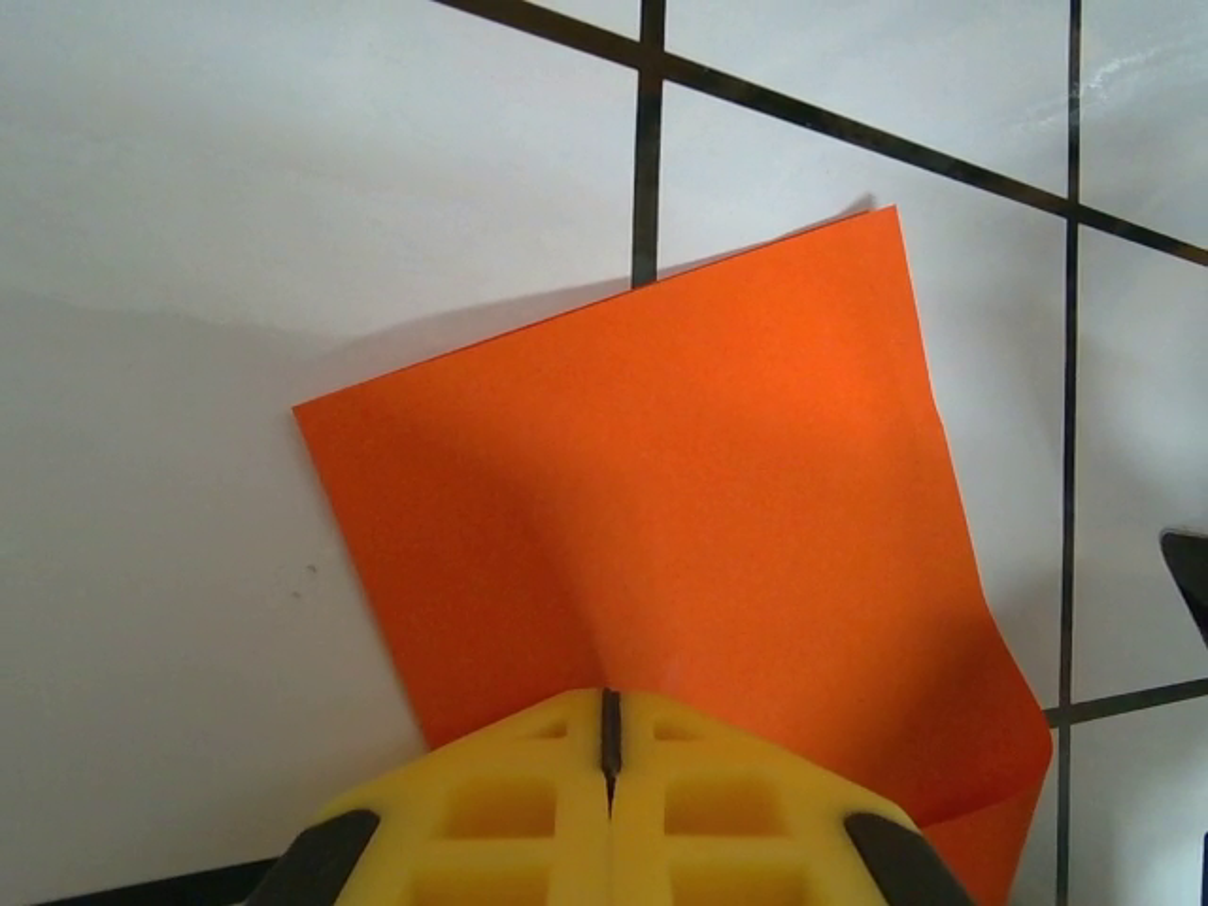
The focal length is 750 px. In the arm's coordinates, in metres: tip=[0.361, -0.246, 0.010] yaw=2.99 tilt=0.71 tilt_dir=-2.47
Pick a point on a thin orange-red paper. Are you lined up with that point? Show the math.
Thin orange-red paper: pixel (676, 489)
Spot straight below the gripper: (602, 724)
Error right in the picture ~ 0.011 m
Error up in the picture ~ 0.030 m
Picture right, in the arm's axes = (cos(yaw), sin(yaw)) = (cos(2.99), sin(2.99)) = (-0.989, 0.151)
Picture up, in the arm's axes = (-sin(yaw), cos(yaw)) = (-0.151, -0.989)
Move = error right * picture right + error up * picture up = 0.011 * (-0.989, 0.151) + 0.030 * (-0.151, -0.989) = (-0.015, -0.028) m
New position = tip + move = (0.361, -0.246) + (-0.015, -0.028) = (0.346, -0.274) m
Distance to move = sqrt((-0.015)**2 + (-0.028)**2) = 0.032 m
Lined up (within 0.02 m)? 0.032 >= 0.02, so no
